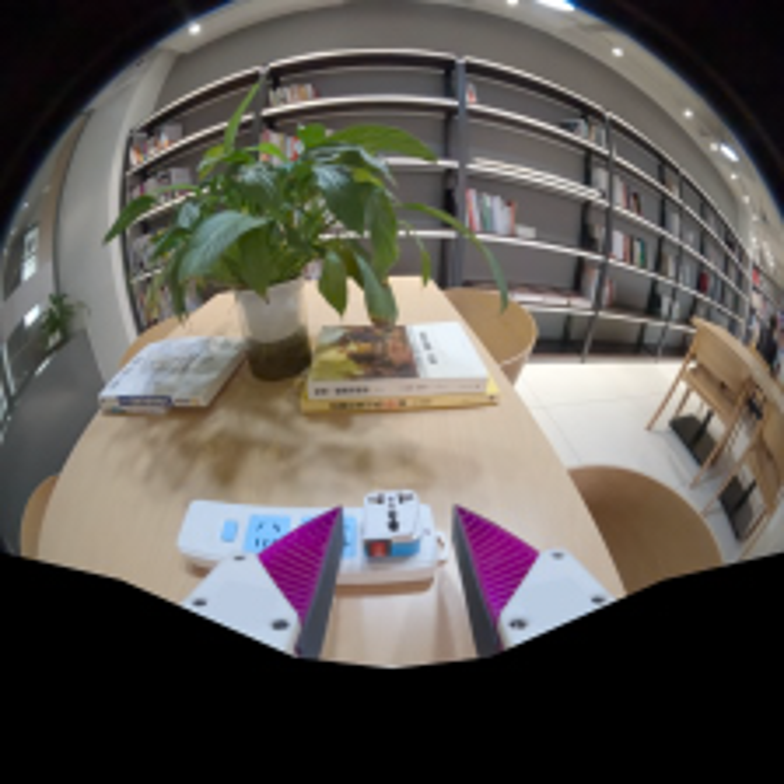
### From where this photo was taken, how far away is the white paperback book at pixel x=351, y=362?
36.1 cm

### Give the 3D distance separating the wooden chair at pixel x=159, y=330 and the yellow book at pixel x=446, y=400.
81.1 cm

